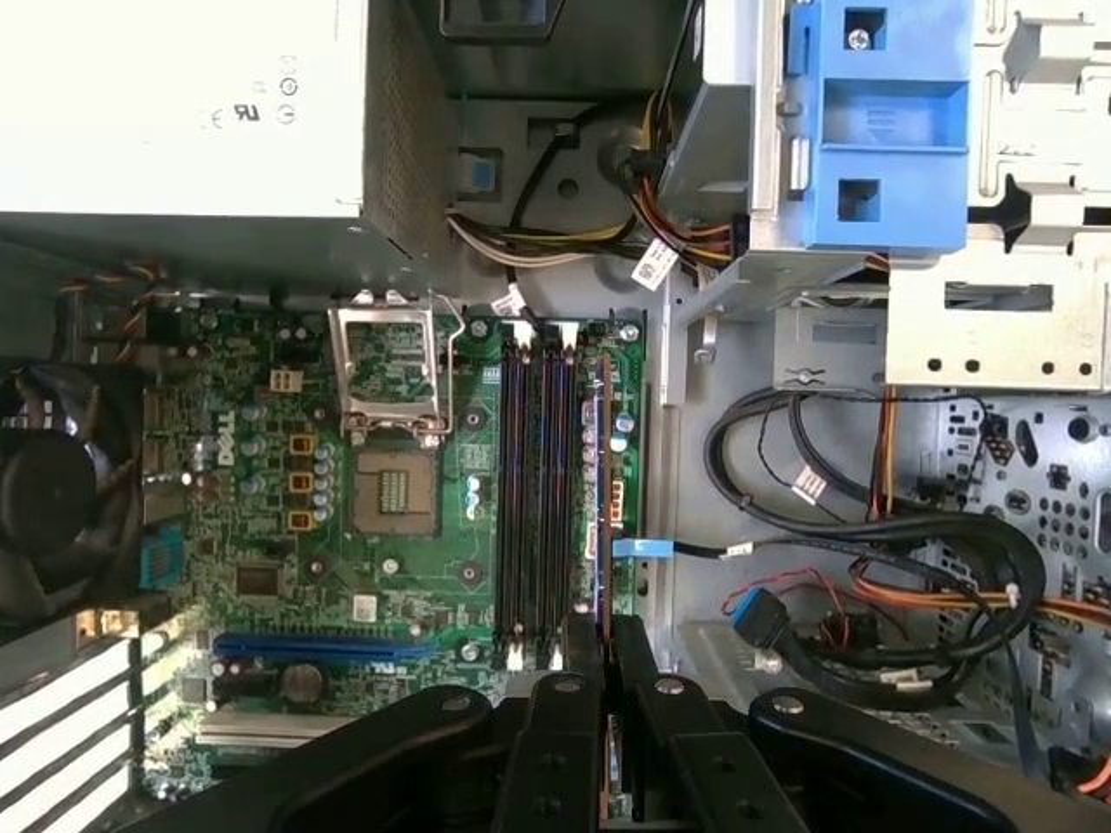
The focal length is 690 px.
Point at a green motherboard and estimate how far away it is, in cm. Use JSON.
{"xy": [334, 594], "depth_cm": 33.4}
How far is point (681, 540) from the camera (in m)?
0.34
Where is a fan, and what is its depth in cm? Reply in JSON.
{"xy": [72, 420], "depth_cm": 24.7}
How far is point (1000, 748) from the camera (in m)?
0.22
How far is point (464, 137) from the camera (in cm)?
33.3
